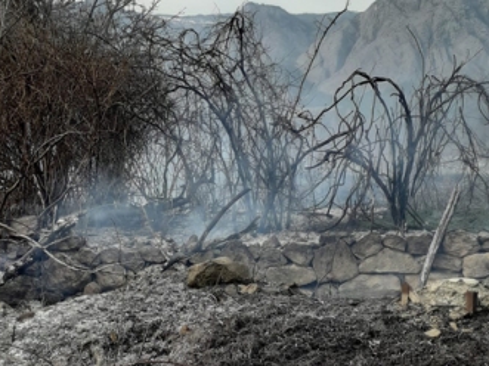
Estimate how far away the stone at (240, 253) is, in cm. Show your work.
Edge pixels: (221, 249), (256, 262)
True size ≈ 37.8 cm
Apparent size = √((256 − 221)² + (262 − 249)²) = 37 px
Focal length ≈ 660 px
Distance from the camera = focal length × true size / apparent size = 660 × 37.8 / 37 = 674.3 cm
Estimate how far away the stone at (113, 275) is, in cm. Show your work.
Edge pixels: (95, 277), (127, 277)
True size ≈ 30.0 cm
Apparent size = 127 − 95 = 32 px
Distance from the camera = focal length × true size / apparent size = 660 × 30.0 / 32 = 618.8 cm
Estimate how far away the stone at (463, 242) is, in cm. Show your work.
Edge pixels: (442, 245), (479, 245)
True size ≈ 37.1 cm
Apparent size = 479 − 442 = 37 px
Distance from the camera = focal length × true size / apparent size = 660 × 37.1 / 37 = 661.8 cm
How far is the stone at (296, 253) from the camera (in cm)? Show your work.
Edge pixels: (282, 253), (314, 253)
True size ≈ 32.0 cm
Apparent size = 314 − 282 = 32 px
Distance from the camera = focal length × true size / apparent size = 660 × 32.0 / 32 = 660.0 cm
